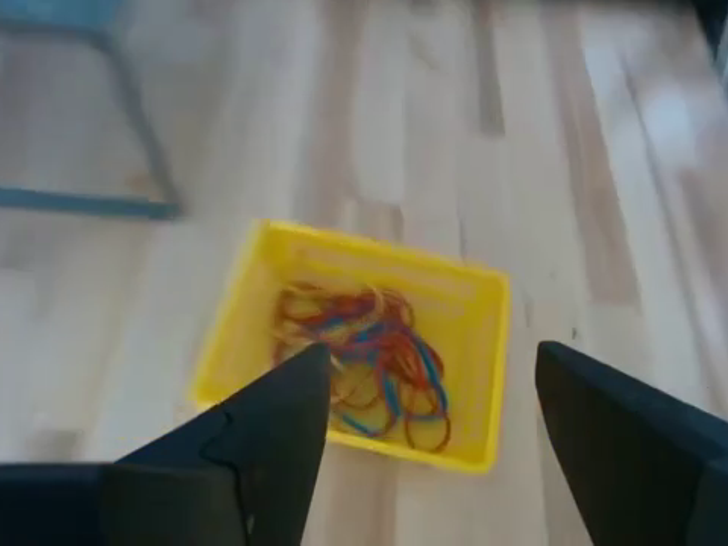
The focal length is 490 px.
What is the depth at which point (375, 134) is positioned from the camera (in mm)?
403

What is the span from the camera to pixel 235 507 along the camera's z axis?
58mm

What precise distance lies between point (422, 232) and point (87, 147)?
25.8 cm

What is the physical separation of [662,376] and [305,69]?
14.65 inches

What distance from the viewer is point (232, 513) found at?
0.187 ft

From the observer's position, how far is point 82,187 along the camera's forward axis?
1.185ft

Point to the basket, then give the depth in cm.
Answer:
(475, 372), 29.2 cm

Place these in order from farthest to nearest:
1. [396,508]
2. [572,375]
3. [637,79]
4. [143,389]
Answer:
1. [637,79]
2. [143,389]
3. [396,508]
4. [572,375]

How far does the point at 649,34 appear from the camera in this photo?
49.2 centimetres

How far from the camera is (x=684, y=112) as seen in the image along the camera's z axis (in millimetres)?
440

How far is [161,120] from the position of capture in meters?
0.40

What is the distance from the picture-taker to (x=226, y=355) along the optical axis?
0.26m

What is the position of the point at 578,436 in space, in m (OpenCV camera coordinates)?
(0.038, 0.029, 0.085)

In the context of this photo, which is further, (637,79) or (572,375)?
(637,79)

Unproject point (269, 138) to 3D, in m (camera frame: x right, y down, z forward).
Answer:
(-0.074, -0.106, 0.393)

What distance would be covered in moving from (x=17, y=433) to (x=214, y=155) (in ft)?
0.72

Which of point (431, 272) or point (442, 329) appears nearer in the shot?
point (431, 272)

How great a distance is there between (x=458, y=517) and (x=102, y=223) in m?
0.30
